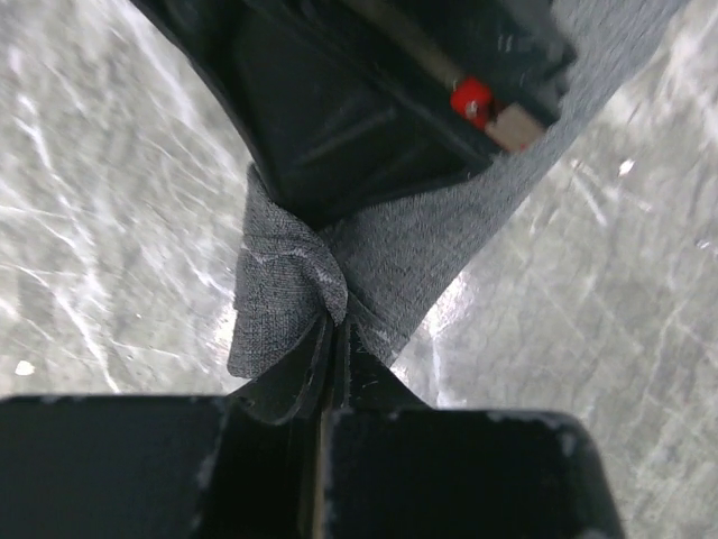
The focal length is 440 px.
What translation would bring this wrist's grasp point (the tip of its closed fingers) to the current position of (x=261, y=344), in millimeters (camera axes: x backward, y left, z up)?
(-2, 27, -7)

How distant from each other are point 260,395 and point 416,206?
0.312 ft

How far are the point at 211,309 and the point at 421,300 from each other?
0.276 feet

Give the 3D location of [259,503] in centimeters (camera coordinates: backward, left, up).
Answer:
(-5.1, 1.1, -2.7)

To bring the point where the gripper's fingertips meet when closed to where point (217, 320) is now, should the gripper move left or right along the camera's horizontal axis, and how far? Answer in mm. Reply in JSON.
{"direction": "left", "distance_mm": 51}

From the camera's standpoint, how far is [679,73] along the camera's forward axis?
0.536 ft

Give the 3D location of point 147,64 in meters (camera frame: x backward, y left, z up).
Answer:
(-0.157, 0.076, 0.075)

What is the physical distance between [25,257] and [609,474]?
0.27 meters

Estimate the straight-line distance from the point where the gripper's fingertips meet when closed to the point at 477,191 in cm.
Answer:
6.7

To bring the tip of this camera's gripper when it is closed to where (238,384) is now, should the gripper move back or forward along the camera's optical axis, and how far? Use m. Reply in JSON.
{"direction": "forward", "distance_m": 0.036}

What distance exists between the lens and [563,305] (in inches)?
7.17

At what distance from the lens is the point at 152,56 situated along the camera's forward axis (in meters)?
0.16

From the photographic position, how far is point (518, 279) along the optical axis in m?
0.18

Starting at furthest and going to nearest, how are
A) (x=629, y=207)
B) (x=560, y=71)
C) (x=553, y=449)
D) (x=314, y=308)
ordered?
(x=629, y=207), (x=314, y=308), (x=560, y=71), (x=553, y=449)

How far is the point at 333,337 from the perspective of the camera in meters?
0.12

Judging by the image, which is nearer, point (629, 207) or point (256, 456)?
point (256, 456)

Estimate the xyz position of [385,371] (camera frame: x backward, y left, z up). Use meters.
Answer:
(-0.095, -0.006, -0.021)

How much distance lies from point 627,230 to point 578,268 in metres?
0.02

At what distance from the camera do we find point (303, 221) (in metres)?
0.14

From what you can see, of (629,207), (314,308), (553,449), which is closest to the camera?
(553,449)

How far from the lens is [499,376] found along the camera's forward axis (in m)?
0.19

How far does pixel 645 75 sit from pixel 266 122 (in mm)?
148

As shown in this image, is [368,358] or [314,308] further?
[314,308]

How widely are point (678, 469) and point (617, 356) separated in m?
0.07

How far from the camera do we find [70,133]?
16.1cm

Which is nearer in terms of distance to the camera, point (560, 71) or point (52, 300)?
point (560, 71)

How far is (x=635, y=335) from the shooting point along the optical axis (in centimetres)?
18.6
